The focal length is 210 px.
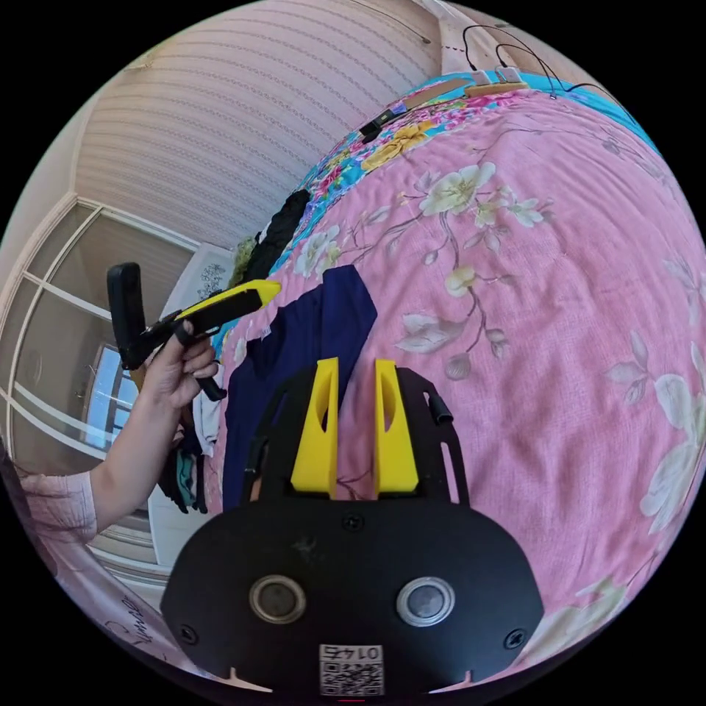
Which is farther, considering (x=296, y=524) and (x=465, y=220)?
(x=465, y=220)

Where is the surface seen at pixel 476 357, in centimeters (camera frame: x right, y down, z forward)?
(8.4, -0.2, 12.4)

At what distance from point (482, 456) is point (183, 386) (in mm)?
322

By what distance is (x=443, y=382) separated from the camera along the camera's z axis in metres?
0.14

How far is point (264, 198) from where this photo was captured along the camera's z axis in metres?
1.22

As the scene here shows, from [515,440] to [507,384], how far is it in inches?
1.33

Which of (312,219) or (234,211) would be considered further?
(234,211)

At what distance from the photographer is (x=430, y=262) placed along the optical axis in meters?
0.17

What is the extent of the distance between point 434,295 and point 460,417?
0.10 meters

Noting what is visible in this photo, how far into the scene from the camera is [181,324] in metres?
0.18

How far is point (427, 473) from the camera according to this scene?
6.0 cm

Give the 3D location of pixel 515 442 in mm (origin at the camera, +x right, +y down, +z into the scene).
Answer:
(94, 47, 90)

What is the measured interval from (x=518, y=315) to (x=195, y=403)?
2.778 ft

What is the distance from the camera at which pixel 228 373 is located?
65.5cm

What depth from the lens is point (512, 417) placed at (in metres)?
0.10

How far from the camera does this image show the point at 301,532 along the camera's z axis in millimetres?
41

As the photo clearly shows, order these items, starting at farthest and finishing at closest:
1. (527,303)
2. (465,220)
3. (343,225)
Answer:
(343,225)
(465,220)
(527,303)

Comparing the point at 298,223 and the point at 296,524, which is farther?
the point at 298,223

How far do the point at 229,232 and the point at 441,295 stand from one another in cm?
202.9

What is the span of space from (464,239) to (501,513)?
206mm

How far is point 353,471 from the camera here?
0.552ft

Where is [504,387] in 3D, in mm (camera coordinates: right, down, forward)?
(93, 17, 105)

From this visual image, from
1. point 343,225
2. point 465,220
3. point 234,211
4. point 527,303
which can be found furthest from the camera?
point 234,211
